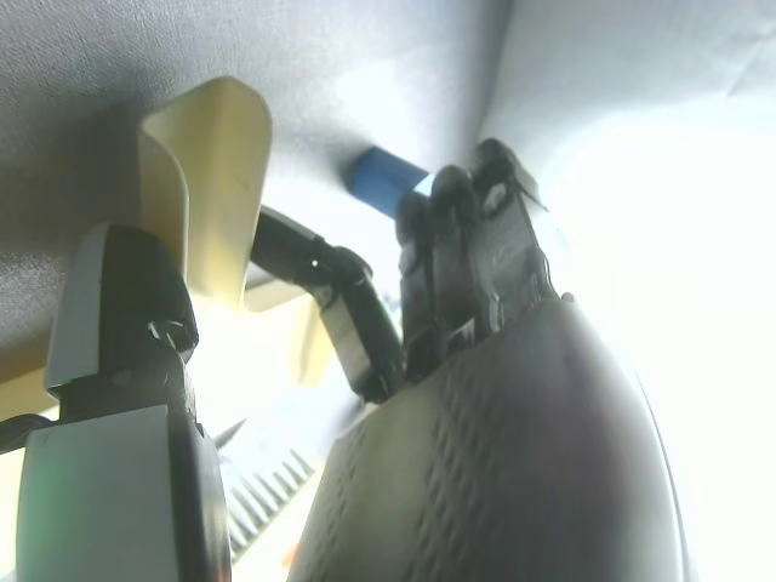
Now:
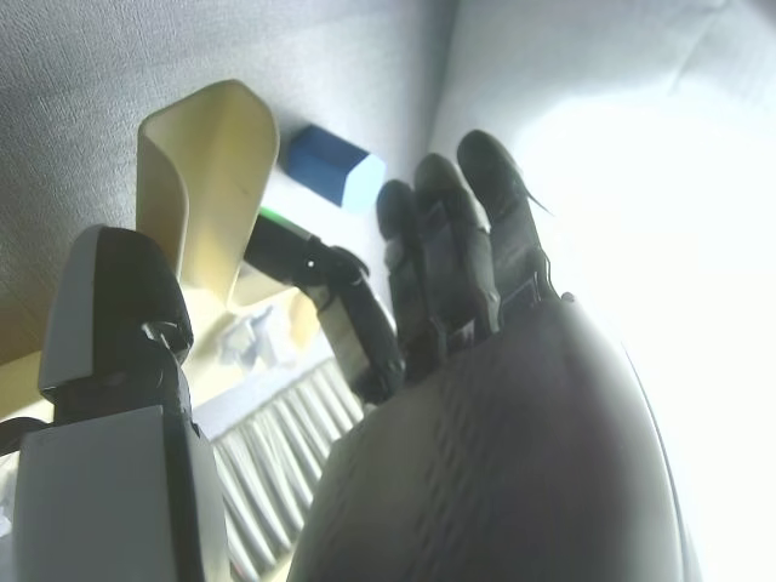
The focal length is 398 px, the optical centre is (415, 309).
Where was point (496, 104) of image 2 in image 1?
[543, 121]
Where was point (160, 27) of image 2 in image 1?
[260, 65]
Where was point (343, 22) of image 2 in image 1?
[407, 52]
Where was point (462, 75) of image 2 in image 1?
[509, 95]
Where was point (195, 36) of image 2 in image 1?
[287, 72]
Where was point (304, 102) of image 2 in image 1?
[369, 127]
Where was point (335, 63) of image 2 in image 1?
[398, 90]
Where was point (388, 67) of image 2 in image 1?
[443, 91]
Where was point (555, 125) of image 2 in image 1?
[603, 139]
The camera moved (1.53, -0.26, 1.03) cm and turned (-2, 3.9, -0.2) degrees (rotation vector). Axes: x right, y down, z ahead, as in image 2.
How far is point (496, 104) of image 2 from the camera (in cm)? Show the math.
Match in image 1: (543, 121)
Lens distortion: small
Corrected for the turn = (543, 121) rotated by (2, -3.9, 0.2) degrees = (516, 108)
Disparity in x = 516 - 496 = 20 px
Pixels from centre = 516 - 415 = 101 px
Depth = (focal length * move right - pixels from centre * move ahead) / disparity = (398 * 1.53 - 101 * 1.03) / 20 = (608.94 - 104.03) / 20 = 504.91 / 20 = 25.2 cm
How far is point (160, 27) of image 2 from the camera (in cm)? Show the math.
Match in image 1: (260, 65)
Lens distortion: small
Corrected for the turn = (260, 65) rotated by (2, -3.9, 0.2) degrees = (225, 37)
Disparity in x = 225 - 160 = 65 px
Pixels from centre = 225 - 415 = -190 px
Depth = (focal length * move right - pixels from centre * move ahead) / disparity = (398 * 1.53 - (-190) * 1.03) / 65 = (608.94 - (-195.7)) / 65 = 804.64 / 65 = 12.4 cm
